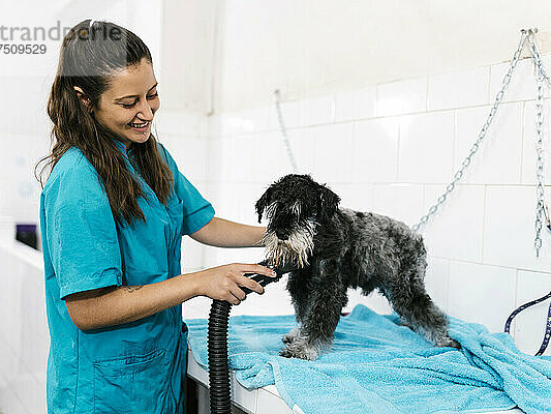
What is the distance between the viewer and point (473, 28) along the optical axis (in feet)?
4.75

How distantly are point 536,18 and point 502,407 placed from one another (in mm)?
836

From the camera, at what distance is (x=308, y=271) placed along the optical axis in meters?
1.14

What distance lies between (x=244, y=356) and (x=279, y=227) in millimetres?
250

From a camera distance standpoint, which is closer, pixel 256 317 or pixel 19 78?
pixel 256 317

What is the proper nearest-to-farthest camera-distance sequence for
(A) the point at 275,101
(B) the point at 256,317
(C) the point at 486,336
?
(C) the point at 486,336, (B) the point at 256,317, (A) the point at 275,101

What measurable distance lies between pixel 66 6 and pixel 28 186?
0.99 meters

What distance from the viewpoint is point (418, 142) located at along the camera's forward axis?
1.57m

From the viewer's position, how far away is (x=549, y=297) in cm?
127

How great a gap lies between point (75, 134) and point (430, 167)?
0.89 meters

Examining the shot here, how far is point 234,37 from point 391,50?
97 centimetres

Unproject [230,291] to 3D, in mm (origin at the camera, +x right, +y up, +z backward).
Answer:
(-76, -141, -1013)

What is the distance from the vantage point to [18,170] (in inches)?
117

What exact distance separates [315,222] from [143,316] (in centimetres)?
34

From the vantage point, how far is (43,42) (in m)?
2.44

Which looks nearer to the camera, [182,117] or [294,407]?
[294,407]

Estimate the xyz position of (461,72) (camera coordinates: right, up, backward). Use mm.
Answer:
(454, 327, -1469)

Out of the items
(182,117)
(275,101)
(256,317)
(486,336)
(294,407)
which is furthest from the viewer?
(182,117)

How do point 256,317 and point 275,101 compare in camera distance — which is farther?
point 275,101

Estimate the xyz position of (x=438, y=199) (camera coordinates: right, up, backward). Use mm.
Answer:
(412, 20, -1517)

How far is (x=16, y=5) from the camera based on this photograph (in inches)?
94.7

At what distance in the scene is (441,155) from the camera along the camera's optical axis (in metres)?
1.51

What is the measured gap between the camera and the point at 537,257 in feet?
4.27
